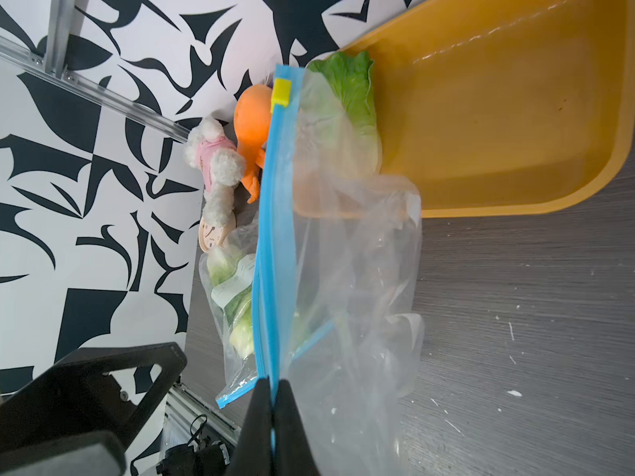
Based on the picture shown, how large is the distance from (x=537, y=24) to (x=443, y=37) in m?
0.090

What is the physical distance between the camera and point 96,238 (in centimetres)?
61.8

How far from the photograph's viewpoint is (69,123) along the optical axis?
1.901 feet

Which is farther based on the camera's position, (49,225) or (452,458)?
(49,225)

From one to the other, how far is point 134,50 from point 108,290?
1.777 feet

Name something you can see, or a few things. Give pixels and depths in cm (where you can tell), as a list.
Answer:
- chinese cabbages (350,106): 36.1 cm
- blue zip strip (270,247)

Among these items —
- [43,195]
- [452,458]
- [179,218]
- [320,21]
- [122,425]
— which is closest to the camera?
[122,425]

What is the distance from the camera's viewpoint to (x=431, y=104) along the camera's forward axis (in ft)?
1.271

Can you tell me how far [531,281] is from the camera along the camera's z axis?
307 millimetres

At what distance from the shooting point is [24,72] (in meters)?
0.516

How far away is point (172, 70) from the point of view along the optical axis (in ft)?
1.885

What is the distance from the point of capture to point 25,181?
0.512 m

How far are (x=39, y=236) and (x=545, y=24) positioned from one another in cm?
92.4

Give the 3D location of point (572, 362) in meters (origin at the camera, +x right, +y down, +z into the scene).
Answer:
(0.229, 0.106, 0.281)

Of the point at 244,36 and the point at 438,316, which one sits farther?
the point at 244,36

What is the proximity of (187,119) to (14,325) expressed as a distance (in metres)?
0.631

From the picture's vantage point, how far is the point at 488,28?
351mm

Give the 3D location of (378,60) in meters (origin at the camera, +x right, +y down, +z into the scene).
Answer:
(0.087, -0.246, 0.418)
